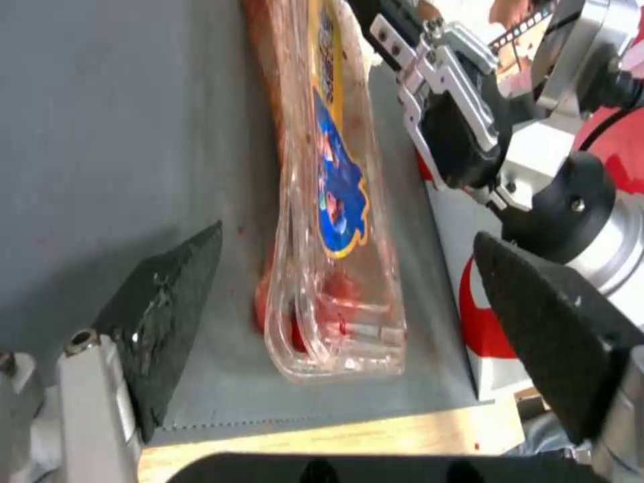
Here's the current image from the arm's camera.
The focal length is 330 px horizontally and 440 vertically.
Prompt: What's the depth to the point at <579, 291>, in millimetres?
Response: about 84 millimetres

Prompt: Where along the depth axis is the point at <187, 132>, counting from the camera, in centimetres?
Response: about 14.5 centimetres

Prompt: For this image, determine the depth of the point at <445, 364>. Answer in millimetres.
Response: about 345 millimetres

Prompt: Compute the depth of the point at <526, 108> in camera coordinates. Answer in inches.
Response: about 7.2 inches

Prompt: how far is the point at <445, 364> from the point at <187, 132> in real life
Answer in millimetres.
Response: about 308 millimetres

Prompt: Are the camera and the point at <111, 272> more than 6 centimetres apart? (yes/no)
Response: yes

